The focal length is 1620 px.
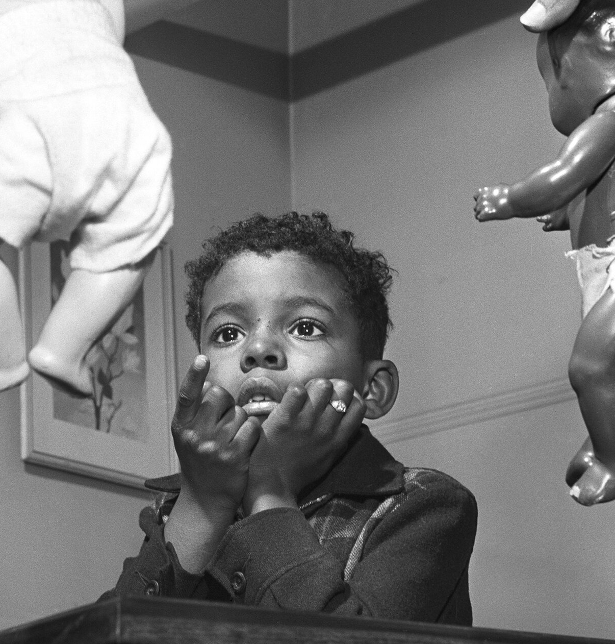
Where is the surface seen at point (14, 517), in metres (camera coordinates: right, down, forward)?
(-0.41, 0.27, 2.26)

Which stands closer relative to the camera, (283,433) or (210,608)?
(210,608)

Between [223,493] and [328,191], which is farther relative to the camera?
[328,191]

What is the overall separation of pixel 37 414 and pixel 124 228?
166cm

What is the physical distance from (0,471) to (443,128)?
96 centimetres

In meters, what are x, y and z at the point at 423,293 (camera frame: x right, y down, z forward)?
(0.19, -0.05, 2.66)

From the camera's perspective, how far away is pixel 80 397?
69 centimetres

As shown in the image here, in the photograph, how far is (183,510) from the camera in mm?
1038

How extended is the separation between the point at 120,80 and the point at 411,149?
2091mm

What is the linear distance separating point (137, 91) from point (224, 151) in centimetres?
211

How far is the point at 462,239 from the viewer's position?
2626mm

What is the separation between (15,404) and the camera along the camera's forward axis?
230 cm

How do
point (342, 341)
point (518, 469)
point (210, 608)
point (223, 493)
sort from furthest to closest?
1. point (518, 469)
2. point (342, 341)
3. point (223, 493)
4. point (210, 608)

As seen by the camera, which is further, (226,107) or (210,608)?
(226,107)

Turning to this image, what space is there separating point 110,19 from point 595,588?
176cm

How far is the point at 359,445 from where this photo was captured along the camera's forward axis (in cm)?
136

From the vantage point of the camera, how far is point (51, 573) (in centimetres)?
229

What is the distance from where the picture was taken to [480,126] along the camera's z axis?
2643 millimetres

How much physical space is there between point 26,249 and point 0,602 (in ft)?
1.59

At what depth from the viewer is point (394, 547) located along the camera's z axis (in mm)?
1204

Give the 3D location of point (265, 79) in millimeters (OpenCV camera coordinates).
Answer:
(-76, -435, 2906)

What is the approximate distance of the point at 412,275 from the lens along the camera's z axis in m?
2.68

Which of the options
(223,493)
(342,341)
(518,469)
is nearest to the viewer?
(223,493)
